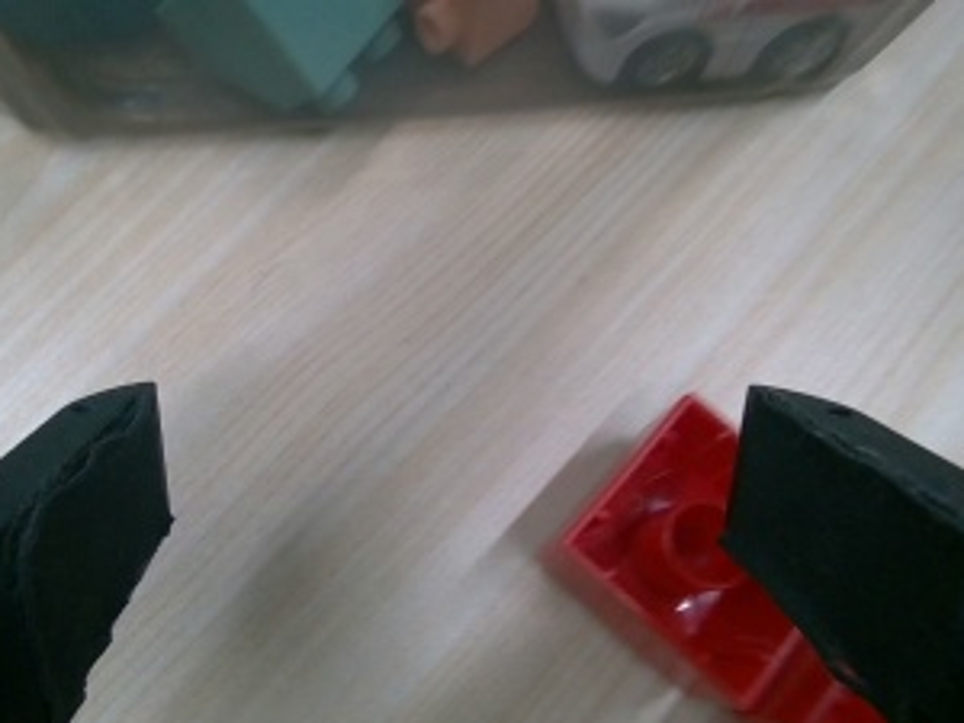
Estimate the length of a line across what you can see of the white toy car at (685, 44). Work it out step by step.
True span ≈ 5.5 cm
Edges: (570, 44), (846, 44)
Apparent span = 846 − 570 = 276 px
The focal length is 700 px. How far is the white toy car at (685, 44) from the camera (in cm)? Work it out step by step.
Depth = focal length × true span ÷ apparent span = 700 × 5.5 ÷ 276 = 13.9 cm
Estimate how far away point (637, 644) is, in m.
0.112
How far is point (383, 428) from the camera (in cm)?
12.8
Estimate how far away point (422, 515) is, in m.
0.123
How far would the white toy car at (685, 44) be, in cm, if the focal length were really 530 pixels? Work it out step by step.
Depth = focal length × true span ÷ apparent span = 530 × 5.5 ÷ 276 = 10.6 cm
